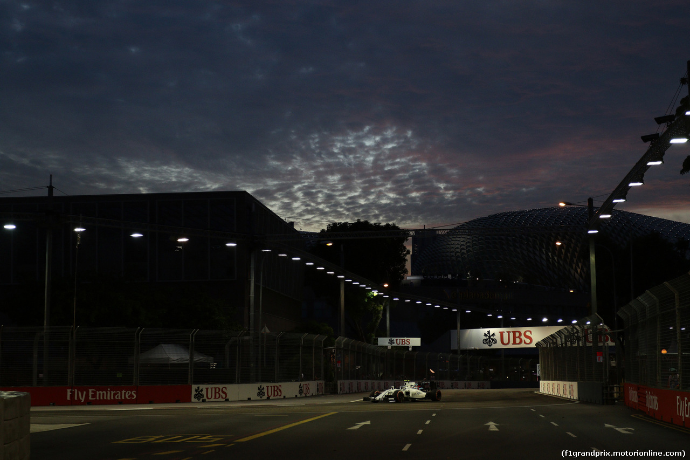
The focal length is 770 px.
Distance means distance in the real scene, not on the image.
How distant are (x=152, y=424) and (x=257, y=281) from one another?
41305 mm

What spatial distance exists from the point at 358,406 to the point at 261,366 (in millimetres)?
8510

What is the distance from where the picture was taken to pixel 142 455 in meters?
13.8

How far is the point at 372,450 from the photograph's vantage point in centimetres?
1432

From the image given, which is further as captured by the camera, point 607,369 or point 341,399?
point 341,399

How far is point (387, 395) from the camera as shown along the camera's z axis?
36.6 metres

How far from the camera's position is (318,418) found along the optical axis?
23.8m

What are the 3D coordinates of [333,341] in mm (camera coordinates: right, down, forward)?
(-896, 8627, 59531)

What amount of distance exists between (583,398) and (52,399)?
24.0m

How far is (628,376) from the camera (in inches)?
1208

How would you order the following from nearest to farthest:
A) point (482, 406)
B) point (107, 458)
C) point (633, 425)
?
point (107, 458)
point (633, 425)
point (482, 406)

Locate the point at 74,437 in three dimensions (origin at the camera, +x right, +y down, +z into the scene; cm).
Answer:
(-631, 482, 1794)

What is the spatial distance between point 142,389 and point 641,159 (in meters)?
22.8

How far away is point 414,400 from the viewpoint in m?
38.1

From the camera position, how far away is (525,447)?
47.8 feet

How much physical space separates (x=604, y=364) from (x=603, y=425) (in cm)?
1311

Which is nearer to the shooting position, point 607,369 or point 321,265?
point 607,369

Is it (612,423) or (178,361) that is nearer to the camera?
(612,423)

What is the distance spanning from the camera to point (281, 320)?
71.1 metres

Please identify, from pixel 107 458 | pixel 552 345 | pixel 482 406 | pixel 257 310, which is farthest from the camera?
pixel 257 310

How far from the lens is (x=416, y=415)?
25.4m

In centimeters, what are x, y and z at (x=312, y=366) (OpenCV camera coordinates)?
(-187, 797, 4484)

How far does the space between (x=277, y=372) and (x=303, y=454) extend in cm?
2698
